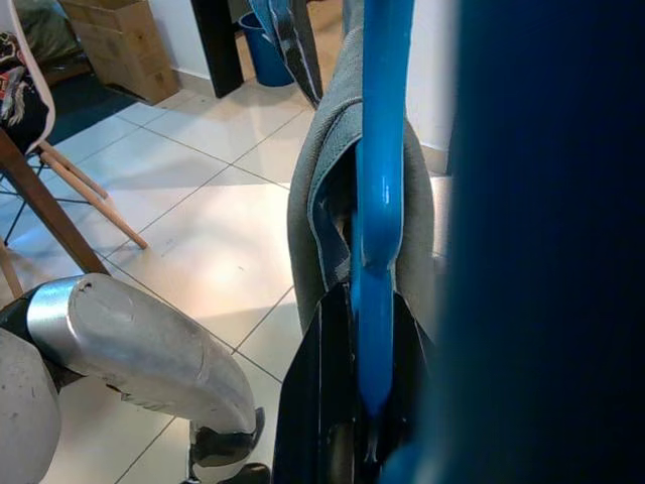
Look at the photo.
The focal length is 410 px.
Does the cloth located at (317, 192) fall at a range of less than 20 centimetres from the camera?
Yes.

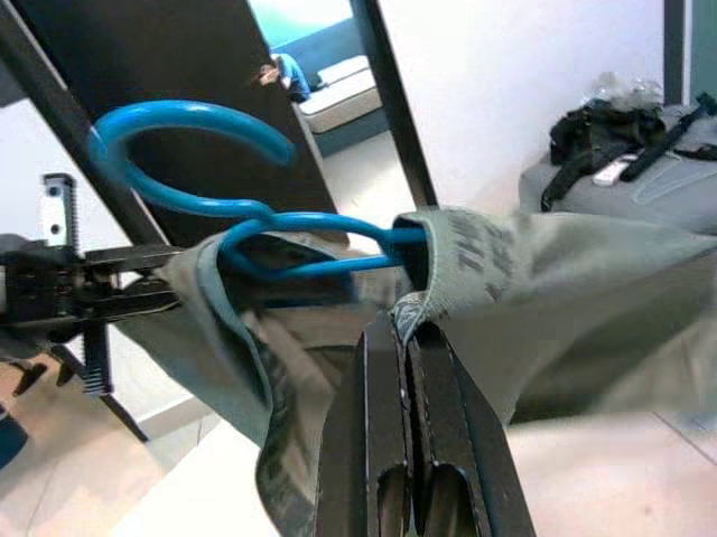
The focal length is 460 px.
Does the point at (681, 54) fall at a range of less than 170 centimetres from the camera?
Yes.

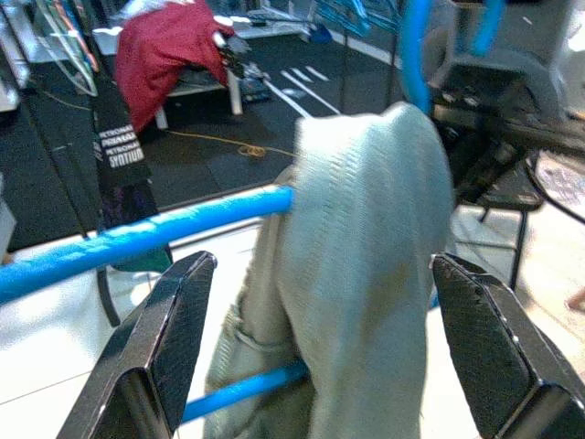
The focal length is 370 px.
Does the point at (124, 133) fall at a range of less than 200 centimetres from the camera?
Yes.

